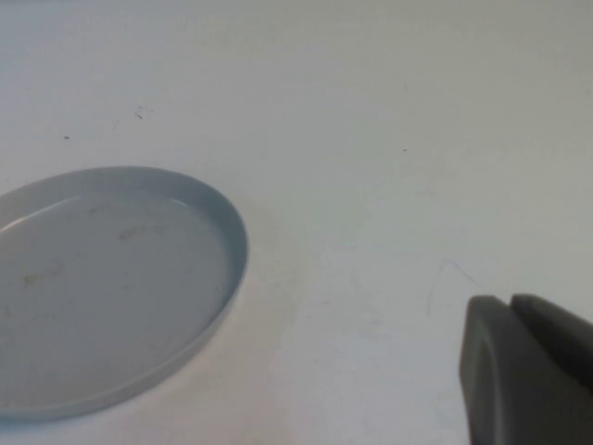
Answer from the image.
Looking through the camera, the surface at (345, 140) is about 41.4 centimeters away.
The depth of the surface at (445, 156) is 39.4 centimeters.
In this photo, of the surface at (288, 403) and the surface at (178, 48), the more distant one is the surface at (178, 48).
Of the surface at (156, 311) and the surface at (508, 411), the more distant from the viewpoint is the surface at (156, 311).
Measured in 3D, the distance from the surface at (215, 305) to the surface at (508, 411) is 23.0 centimeters.
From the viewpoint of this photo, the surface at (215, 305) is 29.3 centimeters away.
